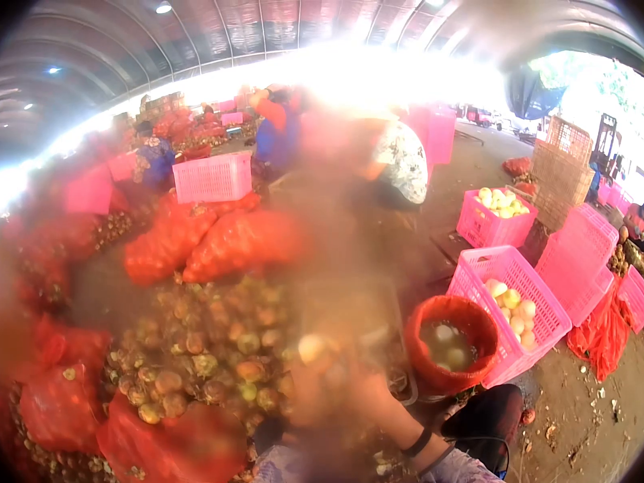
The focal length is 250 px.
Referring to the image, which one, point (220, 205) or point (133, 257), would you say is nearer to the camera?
point (133, 257)

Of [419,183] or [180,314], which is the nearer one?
[180,314]

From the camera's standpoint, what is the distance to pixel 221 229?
126.3 cm

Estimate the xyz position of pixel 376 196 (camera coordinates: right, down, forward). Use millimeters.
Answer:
(320, -266, 1420)

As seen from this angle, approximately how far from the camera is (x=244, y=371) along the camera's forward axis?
0.711 meters

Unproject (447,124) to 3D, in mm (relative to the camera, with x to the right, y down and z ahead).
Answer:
(1099, -1034, 1790)

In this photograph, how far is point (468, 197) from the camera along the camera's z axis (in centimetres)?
128.6

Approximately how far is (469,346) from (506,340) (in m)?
0.153

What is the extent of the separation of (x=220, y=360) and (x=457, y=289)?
0.972 meters

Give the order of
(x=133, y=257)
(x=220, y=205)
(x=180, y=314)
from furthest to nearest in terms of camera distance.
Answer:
(x=220, y=205) → (x=133, y=257) → (x=180, y=314)

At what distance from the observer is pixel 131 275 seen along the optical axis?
125.5 centimetres

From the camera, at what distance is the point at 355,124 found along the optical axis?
4.005ft

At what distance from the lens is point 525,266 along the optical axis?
0.803 meters

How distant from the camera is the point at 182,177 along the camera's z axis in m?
1.508

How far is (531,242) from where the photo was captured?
4.380 feet

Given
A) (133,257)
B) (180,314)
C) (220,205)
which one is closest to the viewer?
(180,314)

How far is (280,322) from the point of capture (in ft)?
3.098

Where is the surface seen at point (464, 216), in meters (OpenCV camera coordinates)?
(0.885, -0.158, 1.359)

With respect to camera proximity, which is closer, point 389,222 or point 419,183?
point 419,183

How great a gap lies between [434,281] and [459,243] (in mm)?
434

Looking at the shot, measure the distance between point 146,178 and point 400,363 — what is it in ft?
8.111

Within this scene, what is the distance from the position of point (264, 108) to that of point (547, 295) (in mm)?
1923

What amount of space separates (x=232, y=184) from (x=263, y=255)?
0.552 meters
